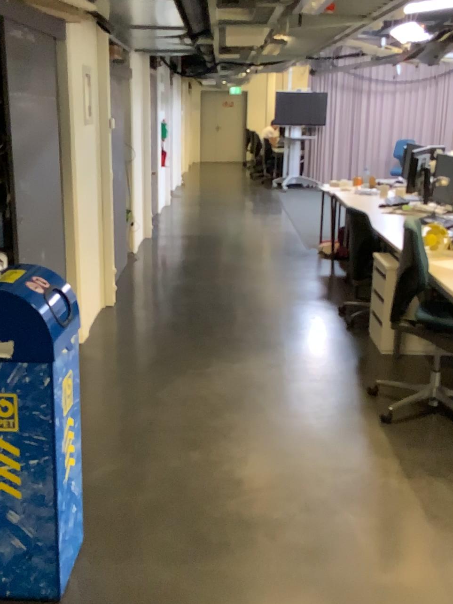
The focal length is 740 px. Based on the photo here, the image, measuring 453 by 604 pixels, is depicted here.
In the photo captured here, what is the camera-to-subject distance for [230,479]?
10.9 feet

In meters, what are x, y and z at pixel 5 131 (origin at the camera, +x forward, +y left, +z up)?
(3.59, 1.08, 0.84)

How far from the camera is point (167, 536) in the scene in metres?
2.88

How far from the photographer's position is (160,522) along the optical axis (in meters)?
2.97

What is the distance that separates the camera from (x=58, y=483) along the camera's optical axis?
7.92ft

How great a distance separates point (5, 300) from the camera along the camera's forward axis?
7.32 ft

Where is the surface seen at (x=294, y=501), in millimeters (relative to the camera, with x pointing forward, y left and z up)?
(3150, -283, -834)

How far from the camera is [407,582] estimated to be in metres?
2.65

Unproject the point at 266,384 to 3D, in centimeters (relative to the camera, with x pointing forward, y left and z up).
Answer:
(443, -23, -49)

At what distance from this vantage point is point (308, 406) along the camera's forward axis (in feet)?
13.6

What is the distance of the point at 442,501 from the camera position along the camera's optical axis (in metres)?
3.18

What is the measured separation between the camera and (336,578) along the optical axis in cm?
264
